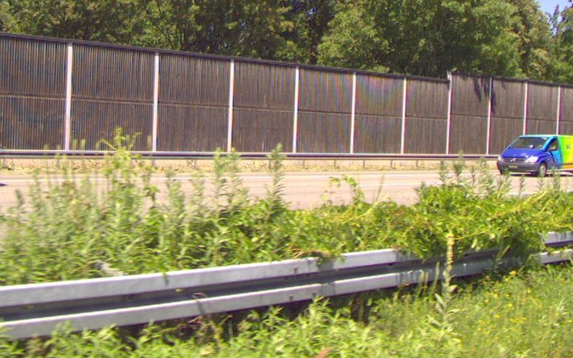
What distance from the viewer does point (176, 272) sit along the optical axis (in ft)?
13.1

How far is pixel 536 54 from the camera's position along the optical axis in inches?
2611

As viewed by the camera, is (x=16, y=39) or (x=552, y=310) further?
(x=16, y=39)

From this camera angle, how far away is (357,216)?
17.4 ft

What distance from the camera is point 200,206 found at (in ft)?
14.8

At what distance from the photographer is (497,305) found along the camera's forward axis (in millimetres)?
5327

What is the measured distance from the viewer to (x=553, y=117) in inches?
1913

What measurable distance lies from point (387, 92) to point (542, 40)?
40926 mm

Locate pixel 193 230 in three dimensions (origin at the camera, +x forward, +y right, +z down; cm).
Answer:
(451, -65, 35)

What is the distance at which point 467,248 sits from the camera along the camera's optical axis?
593 centimetres

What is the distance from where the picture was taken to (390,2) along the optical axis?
126ft

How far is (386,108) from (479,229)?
31636 mm

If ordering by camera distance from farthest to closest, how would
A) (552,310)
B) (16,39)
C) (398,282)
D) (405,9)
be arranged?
1. (405,9)
2. (16,39)
3. (398,282)
4. (552,310)

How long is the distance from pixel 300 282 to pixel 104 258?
1.42 metres

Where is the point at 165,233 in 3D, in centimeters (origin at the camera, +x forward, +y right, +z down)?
(465, -88, 39)

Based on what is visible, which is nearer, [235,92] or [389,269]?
[389,269]

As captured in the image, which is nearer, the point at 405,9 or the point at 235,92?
the point at 235,92

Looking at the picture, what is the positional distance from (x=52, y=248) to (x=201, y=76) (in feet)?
82.6

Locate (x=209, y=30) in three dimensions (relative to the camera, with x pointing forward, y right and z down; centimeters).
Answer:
(3061, -371, -686)

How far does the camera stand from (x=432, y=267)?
576 centimetres

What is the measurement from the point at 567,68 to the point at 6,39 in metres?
48.7

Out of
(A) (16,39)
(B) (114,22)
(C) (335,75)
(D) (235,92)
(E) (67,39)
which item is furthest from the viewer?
(C) (335,75)

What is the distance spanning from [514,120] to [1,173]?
117 feet
